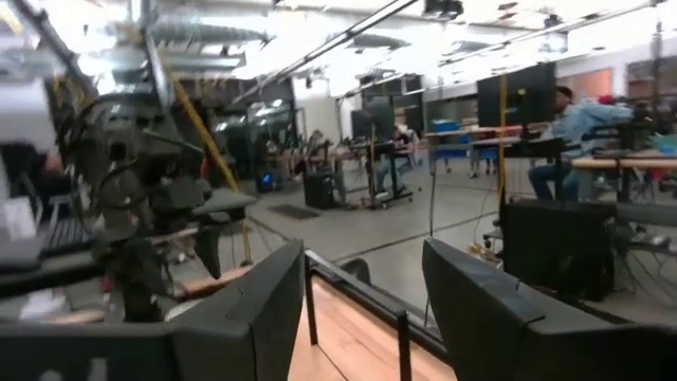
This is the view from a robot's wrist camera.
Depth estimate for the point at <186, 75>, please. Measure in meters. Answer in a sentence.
The picture puts the point at <186, 75> at a depth of 4.40 metres.
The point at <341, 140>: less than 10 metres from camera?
yep
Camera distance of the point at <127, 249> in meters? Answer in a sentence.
The point at <127, 249> appears at a camera distance of 0.42 metres.
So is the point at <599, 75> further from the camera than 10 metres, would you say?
nope
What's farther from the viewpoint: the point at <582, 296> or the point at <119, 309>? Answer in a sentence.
Of the point at <582, 296> and the point at <119, 309>, the one sitting further away is the point at <582, 296>.
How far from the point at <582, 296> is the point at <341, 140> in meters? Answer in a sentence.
The 3D distance between the point at <341, 140> and the point at <582, 296> comes to 3.55 metres.
